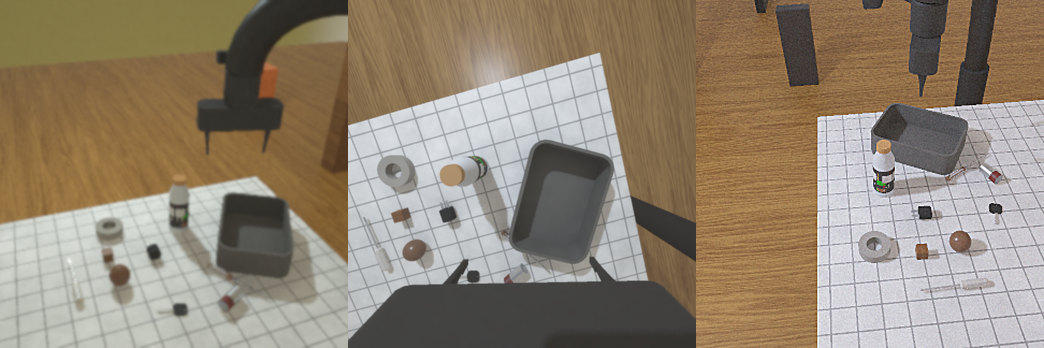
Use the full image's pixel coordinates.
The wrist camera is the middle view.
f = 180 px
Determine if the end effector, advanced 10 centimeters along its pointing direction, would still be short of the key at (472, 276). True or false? True
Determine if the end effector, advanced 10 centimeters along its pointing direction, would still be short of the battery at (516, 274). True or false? True
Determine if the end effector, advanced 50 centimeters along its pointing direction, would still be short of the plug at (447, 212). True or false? False
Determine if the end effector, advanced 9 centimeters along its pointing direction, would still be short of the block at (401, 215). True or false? True
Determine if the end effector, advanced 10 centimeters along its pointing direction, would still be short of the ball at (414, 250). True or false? True
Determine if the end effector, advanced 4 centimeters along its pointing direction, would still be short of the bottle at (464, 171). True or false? True
